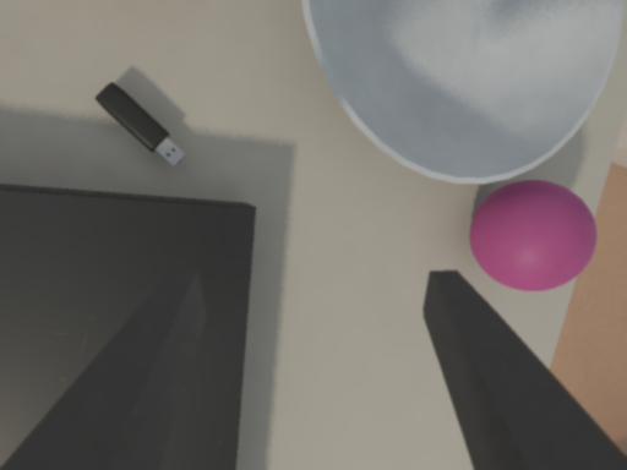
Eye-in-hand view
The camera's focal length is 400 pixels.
the bowl seen at (467, 77) distance from viewpoint - 24.2 centimetres
point-to-point distance the spot at pixel (261, 93)–the box seen at (98, 284) - 12.4 centimetres
d(the plug seen at (138, 123), the spot at pixel (559, 276)) - 22.8 centimetres
estimated 3D distance, the ball seen at (533, 235) to the bowl seen at (467, 77) - 10.5 centimetres
the plug seen at (138, 123) depth from viewpoint - 18.5 centimetres
